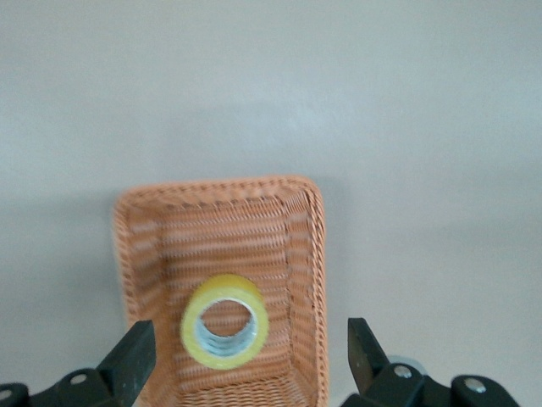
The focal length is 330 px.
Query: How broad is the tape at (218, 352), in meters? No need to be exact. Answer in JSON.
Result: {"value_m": 0.11}
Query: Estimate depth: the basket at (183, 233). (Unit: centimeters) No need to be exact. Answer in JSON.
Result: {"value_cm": 43}
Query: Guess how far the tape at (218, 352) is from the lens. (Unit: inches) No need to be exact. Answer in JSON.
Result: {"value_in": 17}
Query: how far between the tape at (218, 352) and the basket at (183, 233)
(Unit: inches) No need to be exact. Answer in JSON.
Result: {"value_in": 6}
